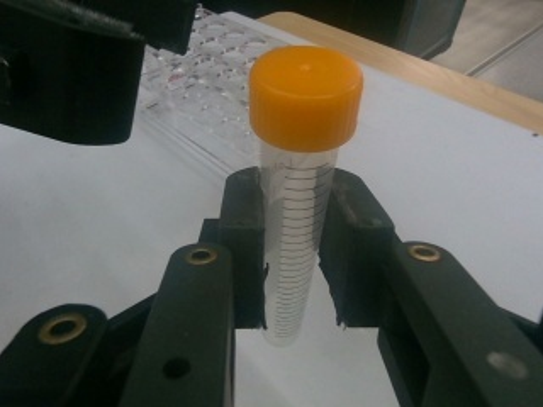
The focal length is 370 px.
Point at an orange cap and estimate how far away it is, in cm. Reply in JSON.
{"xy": [306, 80], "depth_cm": 5.9}
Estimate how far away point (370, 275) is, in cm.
7.7
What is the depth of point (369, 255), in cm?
7.5
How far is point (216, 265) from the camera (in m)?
0.067
